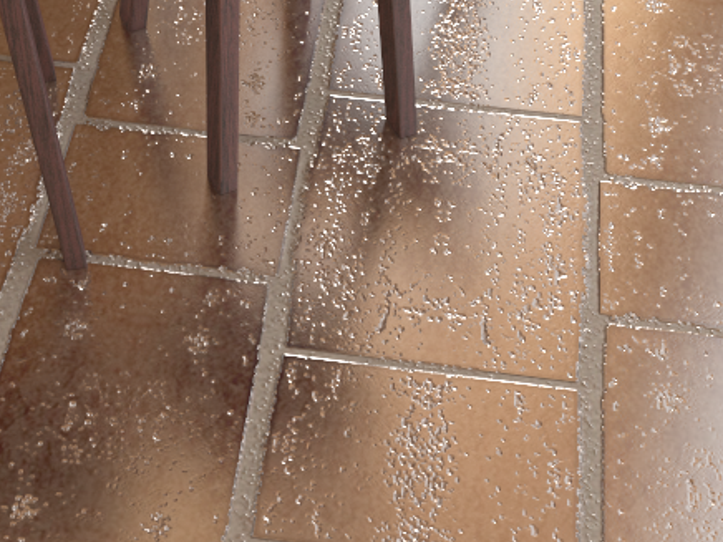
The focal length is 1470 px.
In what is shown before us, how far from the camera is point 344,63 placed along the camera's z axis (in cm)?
241

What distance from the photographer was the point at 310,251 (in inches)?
84.7

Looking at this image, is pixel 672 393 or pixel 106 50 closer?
pixel 672 393

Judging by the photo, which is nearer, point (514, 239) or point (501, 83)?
point (514, 239)

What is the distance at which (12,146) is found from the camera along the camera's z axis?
225cm

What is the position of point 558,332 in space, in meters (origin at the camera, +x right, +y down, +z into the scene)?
(0.27, 0.09, 2.08)

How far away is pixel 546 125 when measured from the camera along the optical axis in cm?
234

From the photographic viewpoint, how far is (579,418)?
78.5 inches

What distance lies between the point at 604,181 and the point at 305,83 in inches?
19.7

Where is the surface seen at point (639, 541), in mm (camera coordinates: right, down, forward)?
(348, 340, 1882)

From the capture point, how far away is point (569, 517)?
74.7 inches

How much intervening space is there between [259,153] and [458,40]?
42 cm

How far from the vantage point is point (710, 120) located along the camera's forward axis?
2.37 m

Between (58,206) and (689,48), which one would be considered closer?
(58,206)

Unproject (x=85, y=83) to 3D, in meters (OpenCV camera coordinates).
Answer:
(-0.45, -0.30, 2.35)

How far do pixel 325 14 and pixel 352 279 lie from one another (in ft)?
1.89

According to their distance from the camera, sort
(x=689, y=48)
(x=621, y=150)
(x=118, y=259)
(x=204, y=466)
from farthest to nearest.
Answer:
(x=689, y=48) → (x=621, y=150) → (x=118, y=259) → (x=204, y=466)

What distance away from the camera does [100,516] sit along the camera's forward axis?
6.09 ft

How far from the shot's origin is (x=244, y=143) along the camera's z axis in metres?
2.28

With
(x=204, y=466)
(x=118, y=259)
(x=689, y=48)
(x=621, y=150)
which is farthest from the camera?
(x=689, y=48)

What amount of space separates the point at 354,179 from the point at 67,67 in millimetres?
521

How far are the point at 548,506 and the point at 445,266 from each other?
0.41 metres

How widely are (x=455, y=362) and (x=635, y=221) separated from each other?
0.39m
